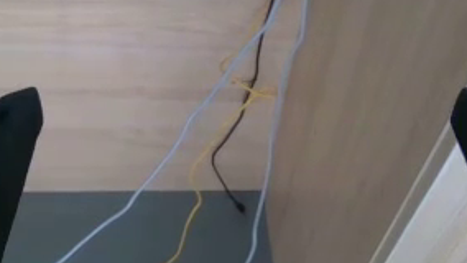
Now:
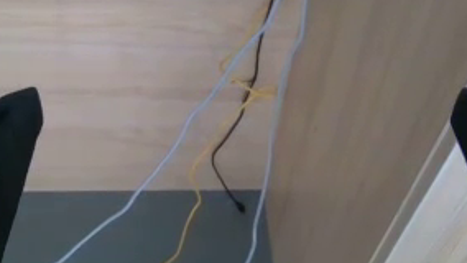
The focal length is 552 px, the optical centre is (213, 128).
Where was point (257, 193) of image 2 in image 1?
[257, 193]
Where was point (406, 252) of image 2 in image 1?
[407, 252]
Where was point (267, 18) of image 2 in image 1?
[267, 19]
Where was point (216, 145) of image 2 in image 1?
[216, 146]
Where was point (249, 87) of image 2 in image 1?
[249, 88]
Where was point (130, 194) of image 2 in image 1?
[130, 195]
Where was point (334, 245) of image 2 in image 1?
[334, 246]
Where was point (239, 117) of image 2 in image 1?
[239, 118]
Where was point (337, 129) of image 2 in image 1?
[338, 129]
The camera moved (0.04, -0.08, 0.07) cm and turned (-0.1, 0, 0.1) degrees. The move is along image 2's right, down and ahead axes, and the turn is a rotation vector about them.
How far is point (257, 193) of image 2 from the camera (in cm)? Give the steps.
Match in image 1: (257, 193)
Lens distortion: small
Without the rotation = (257, 193) rotated by (0.1, 0, -0.1) degrees = (257, 192)
Disparity in y = 192 - 193 = -1 px, too small to triangulate
Depth ≈ 125.1 cm
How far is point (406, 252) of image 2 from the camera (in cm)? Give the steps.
Match in image 1: (407, 252)
Lens distortion: small
Without the rotation = (407, 252) rotated by (0.1, 0, -0.1) degrees = (407, 251)
Disparity in x = 407 - 406 = 1 px, too small to triangulate
Depth ≈ 56.0 cm
